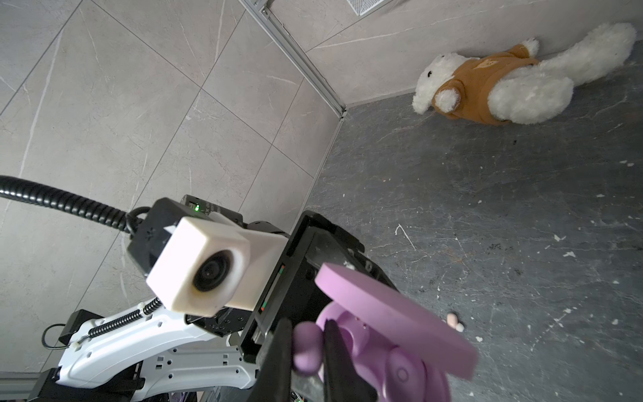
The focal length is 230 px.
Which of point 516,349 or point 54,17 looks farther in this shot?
point 54,17

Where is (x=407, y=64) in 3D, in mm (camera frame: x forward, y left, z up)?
(623, -275, 358)

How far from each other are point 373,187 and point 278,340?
1.880ft

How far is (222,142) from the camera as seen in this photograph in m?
0.671

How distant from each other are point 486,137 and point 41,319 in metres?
1.015

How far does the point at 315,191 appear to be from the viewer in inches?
30.71

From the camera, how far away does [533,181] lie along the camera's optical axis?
378 millimetres

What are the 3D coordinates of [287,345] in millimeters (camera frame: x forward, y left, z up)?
(76, 7, -45)

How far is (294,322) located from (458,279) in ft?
1.238

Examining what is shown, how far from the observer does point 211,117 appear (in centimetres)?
64.5

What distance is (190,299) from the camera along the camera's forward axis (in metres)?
0.091

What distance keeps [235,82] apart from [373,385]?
0.748 meters

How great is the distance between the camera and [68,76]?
0.469 meters

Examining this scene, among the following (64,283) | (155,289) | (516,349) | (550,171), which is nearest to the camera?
(155,289)

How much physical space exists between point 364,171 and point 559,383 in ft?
1.641

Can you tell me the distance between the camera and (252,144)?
0.729m

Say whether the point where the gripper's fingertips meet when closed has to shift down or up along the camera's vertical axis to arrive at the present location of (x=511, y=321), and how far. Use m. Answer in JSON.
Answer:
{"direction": "down", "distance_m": 0.114}

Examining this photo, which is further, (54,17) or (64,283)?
(64,283)

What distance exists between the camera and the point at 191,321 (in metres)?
0.244

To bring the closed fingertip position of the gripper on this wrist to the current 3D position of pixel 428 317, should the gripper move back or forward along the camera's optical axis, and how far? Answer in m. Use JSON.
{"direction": "back", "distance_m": 0.018}

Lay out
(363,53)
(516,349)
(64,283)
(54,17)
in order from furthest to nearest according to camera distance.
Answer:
(363,53)
(64,283)
(54,17)
(516,349)

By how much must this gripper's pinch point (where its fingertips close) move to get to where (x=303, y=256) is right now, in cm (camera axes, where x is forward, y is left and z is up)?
(4.6, 0.2, 1.9)

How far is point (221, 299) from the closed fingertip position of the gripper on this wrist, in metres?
0.040

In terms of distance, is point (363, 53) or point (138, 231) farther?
point (363, 53)

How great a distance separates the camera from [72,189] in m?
0.492

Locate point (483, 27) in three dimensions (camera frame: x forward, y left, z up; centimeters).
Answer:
(47.1, -36.7, 34.1)

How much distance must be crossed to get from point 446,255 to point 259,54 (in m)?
0.728
